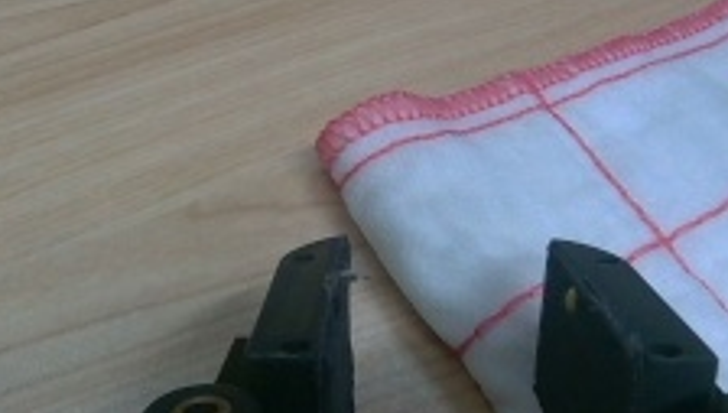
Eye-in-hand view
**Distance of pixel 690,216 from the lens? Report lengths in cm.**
13.3 centimeters

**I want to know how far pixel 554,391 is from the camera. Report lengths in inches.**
3.4 inches

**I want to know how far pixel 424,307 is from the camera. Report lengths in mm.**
117 millimeters

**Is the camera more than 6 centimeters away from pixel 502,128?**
yes

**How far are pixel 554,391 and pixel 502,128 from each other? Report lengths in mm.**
66 millimeters

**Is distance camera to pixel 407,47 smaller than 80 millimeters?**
no

